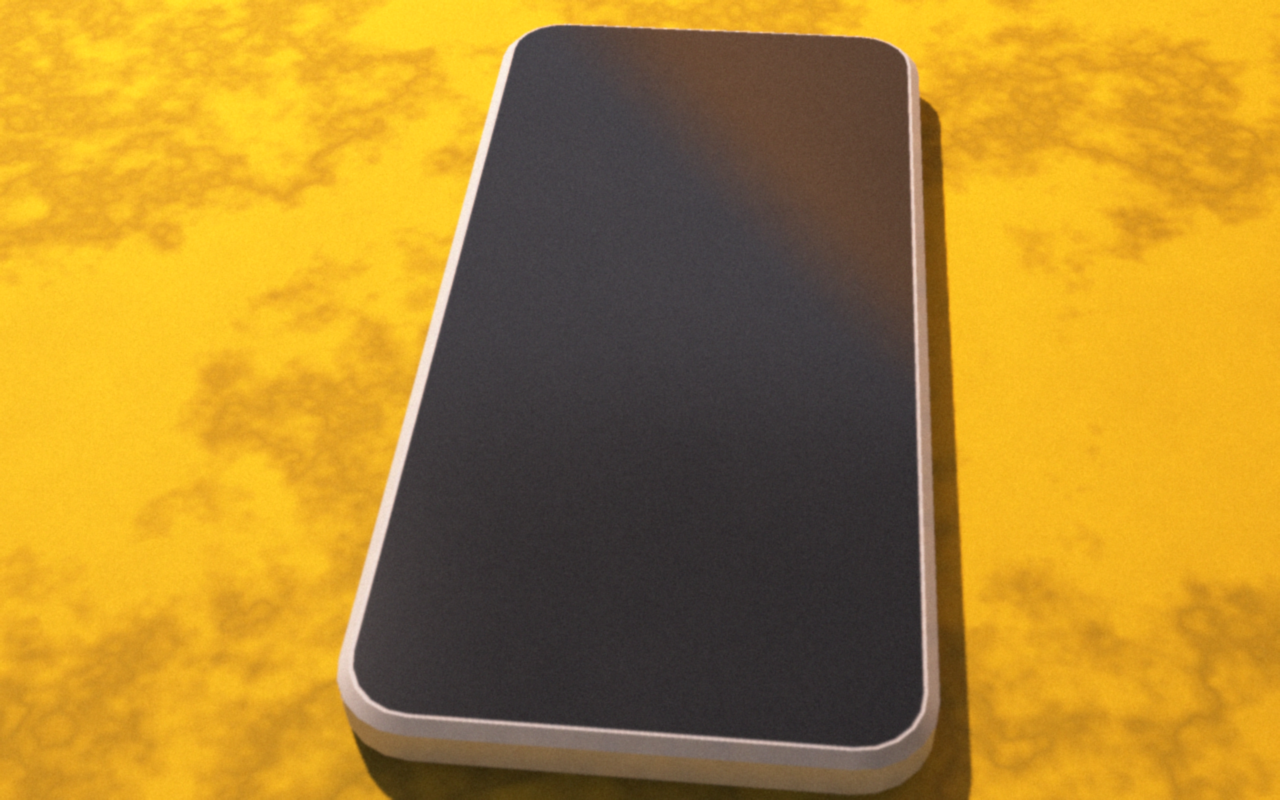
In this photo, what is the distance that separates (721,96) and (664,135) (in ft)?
0.04

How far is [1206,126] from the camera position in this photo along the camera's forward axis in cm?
27.3

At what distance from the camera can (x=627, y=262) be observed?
0.24m

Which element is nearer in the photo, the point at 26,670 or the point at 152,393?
the point at 26,670

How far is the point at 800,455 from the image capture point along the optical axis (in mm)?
211

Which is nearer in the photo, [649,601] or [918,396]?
[649,601]

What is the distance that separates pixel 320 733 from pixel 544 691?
0.091 feet

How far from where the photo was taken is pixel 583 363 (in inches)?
8.81

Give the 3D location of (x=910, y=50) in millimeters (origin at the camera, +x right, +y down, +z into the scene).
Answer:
(47, -61, 289)

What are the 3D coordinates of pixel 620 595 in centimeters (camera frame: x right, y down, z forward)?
(-0.2, 2.3, 19.6)

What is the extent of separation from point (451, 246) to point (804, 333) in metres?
0.06

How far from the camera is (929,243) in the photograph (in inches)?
9.96

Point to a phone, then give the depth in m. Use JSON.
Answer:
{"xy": [670, 428], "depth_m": 0.215}

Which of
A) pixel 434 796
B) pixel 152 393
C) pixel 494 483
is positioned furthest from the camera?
pixel 152 393

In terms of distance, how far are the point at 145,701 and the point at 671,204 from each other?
0.340 feet

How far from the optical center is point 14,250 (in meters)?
0.26

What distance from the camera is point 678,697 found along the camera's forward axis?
186 mm

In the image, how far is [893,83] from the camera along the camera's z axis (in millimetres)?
268
